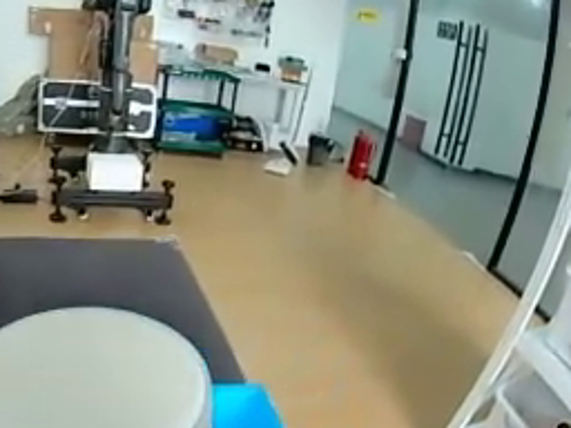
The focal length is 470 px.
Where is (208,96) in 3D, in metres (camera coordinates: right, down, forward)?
(-0.671, -1.096, 4.304)

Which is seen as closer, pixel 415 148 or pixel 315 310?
pixel 315 310

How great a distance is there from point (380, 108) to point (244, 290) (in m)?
2.94

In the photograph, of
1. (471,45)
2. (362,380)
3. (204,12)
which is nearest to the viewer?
(362,380)

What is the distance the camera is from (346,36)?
484.8 cm

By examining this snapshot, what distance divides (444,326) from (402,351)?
1.419 feet

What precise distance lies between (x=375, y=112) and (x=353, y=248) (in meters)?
2.07

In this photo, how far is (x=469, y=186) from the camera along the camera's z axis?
360.1 centimetres

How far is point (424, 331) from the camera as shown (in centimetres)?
229.4

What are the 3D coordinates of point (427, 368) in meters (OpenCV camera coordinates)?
(0.680, 0.650, 1.996)

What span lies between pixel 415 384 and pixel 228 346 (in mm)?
1540

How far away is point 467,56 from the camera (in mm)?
3551

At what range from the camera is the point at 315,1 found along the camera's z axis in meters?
4.60

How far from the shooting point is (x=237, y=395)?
0.42m

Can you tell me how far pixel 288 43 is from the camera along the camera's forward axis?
15.283 ft

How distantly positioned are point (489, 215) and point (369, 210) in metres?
0.98

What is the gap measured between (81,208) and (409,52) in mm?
3235

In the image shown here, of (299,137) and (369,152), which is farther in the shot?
(299,137)

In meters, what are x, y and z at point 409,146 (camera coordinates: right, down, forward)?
(1.161, -0.616, 4.196)

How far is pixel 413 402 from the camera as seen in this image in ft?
5.76

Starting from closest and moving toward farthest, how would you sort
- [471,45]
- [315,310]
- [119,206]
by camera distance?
[315,310], [119,206], [471,45]

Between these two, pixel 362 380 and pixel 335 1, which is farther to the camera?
pixel 335 1

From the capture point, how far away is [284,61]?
183.43 inches
